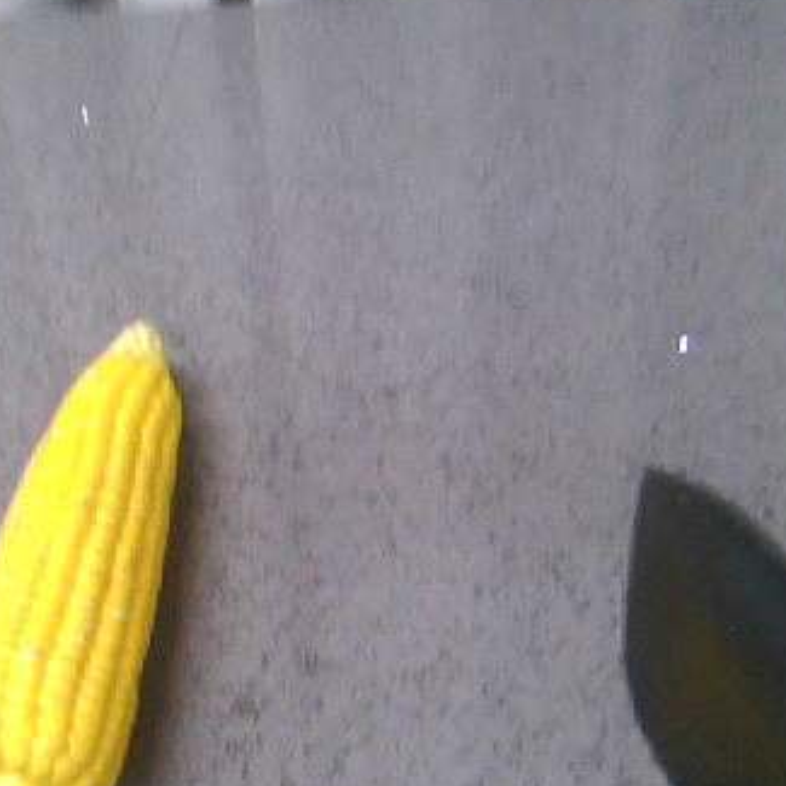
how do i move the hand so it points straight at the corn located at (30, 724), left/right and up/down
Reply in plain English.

The gripper is lined up with the corn located at (30, 724) once it moves 52 millimetres to the left and 125 millimetres down.

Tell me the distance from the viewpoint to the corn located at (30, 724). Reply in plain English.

Seen from the camera, the corn located at (30, 724) lies at a depth of 281 millimetres.

